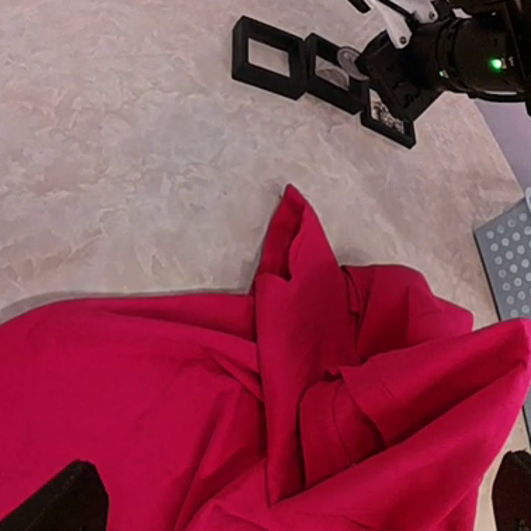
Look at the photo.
1. Does the end effector need a leftward or rightward shift to align with the red garment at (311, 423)?
Should be right.
2. remaining fingertip advance to the red garment? A rough figure will do.
144 millimeters in the pointing direction.
